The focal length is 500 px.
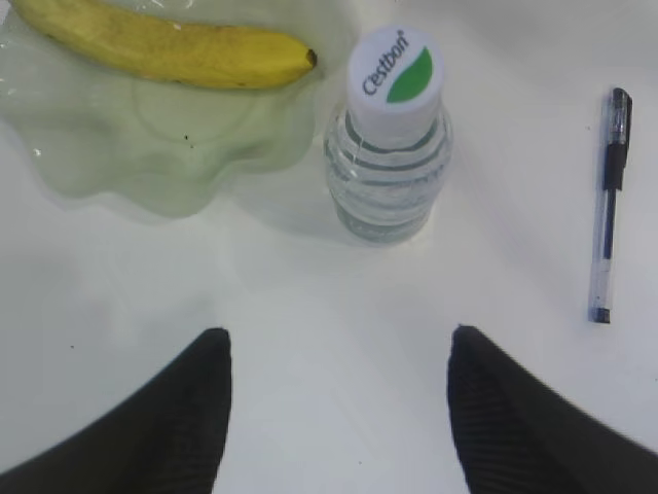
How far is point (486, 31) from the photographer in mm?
355

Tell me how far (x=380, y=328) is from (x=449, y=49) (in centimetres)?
19.8

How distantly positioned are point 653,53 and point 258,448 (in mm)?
363

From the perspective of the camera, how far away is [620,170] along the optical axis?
1.049 feet

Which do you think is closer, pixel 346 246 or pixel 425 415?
pixel 425 415

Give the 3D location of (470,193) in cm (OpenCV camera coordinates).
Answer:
(9.2, -2.4, 33.2)

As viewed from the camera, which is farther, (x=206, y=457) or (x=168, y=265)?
(x=168, y=265)

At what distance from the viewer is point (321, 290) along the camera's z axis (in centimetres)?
32.7

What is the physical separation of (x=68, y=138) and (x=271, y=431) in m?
0.225

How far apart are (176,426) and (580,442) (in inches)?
2.43

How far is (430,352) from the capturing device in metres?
0.313

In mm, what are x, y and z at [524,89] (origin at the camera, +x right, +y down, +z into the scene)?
(132, -95, 344)

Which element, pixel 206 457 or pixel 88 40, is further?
pixel 88 40

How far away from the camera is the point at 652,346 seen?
0.997 ft

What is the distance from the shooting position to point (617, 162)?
1.051ft

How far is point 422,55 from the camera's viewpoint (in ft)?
0.533

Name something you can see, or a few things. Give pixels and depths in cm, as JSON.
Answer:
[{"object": "banana", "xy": [165, 45], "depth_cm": 33.5}, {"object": "pale green plate", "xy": [154, 154], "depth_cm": 35.0}, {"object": "bottle", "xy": [395, 77], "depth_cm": 16.2}]

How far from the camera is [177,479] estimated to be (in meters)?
0.084
